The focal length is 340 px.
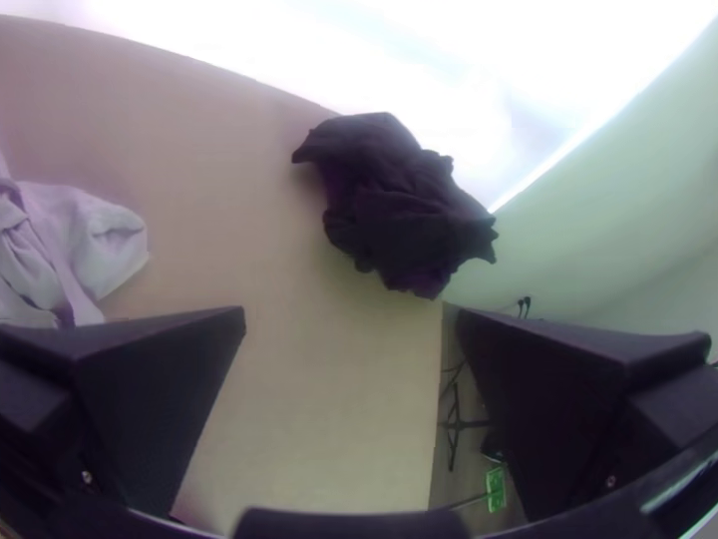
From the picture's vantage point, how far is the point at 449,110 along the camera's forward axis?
0.64 metres

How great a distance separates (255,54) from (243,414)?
0.60 meters

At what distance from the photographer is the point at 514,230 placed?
3.147ft

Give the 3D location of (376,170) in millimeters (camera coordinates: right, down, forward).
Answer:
(23, -126, 426)

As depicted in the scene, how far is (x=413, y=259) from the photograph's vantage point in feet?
1.29

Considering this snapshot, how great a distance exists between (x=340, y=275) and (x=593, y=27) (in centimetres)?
64.3

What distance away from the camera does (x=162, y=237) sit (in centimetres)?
34.4

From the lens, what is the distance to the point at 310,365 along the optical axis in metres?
0.37

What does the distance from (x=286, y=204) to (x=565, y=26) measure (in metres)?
0.59

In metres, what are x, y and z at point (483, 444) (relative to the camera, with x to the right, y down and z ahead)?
(0.604, 0.878, 1.455)

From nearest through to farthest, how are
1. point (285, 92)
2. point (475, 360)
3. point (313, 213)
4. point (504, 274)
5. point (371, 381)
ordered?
point (475, 360)
point (371, 381)
point (313, 213)
point (285, 92)
point (504, 274)

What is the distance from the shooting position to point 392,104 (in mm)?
646

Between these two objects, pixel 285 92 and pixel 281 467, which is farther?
pixel 285 92

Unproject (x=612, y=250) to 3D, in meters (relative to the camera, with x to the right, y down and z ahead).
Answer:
(0.904, -0.039, 0.977)

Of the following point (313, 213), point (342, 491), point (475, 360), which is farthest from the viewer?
point (313, 213)

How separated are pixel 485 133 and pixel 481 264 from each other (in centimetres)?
56.1

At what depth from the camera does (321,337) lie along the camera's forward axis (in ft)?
1.27

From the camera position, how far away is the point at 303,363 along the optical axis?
14.42 inches

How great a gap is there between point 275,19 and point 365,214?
17.11 inches

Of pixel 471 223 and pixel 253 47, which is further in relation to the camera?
pixel 253 47

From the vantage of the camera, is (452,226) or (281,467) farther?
(452,226)

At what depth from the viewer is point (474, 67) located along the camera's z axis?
54.3cm

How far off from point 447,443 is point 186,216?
4.778ft
